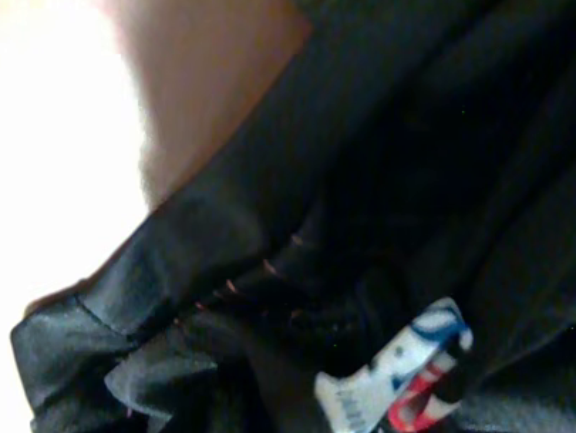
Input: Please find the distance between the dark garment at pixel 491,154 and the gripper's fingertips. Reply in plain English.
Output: From the fingertips, the distance to the dark garment at pixel 491,154 comes to 58 mm.
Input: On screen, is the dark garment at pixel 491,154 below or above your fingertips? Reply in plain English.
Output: In the 2D image, the dark garment at pixel 491,154 is above the fingertips.
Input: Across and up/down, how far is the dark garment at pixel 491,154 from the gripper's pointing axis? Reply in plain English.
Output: To line the gripper up with the dark garment at pixel 491,154 in its own frame, it should move 34 mm right and 47 mm up.
